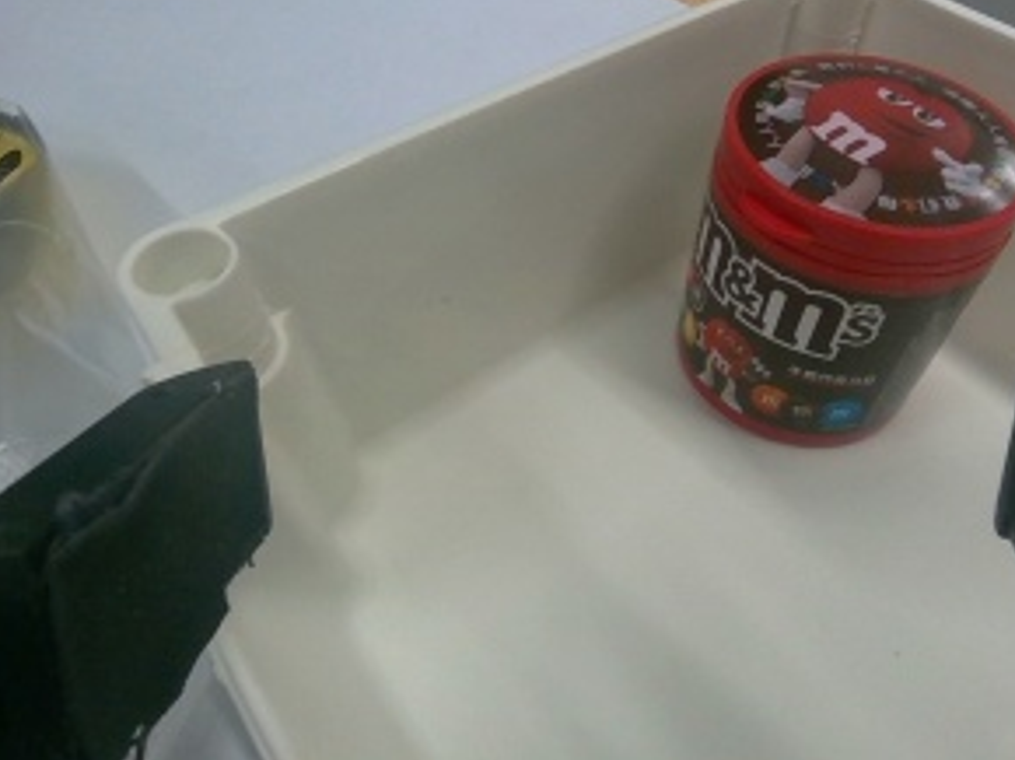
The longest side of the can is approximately 0.09 m.
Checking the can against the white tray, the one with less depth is the can.
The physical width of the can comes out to 0.06 m.
